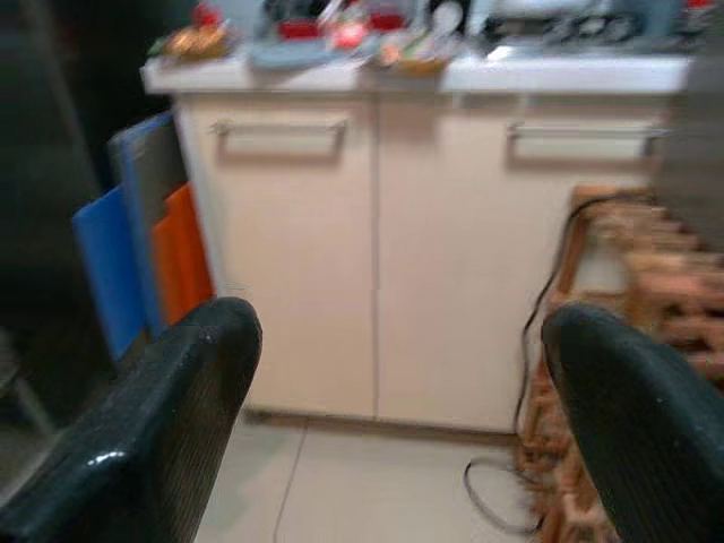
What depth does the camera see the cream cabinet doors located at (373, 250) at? ~80.1 cm.
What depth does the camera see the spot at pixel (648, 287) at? ~45.3 cm.
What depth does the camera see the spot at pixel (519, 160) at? ~68.0 cm.
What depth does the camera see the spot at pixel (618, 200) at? ~63.8 cm.
